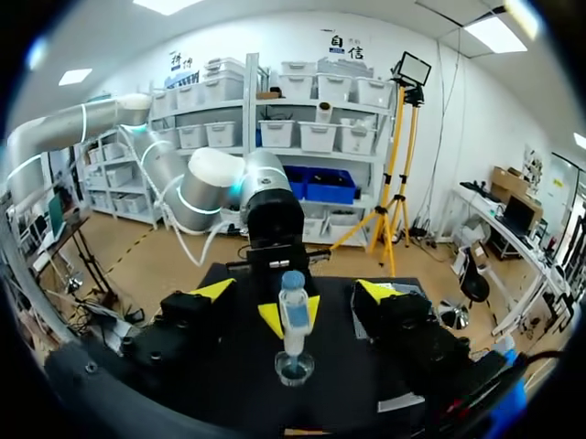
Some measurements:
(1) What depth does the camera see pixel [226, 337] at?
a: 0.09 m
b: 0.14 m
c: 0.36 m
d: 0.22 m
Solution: c: 0.36 m
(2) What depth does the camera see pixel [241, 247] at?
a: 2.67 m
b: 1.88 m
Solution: b: 1.88 m
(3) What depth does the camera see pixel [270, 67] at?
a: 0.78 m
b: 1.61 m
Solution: b: 1.61 m
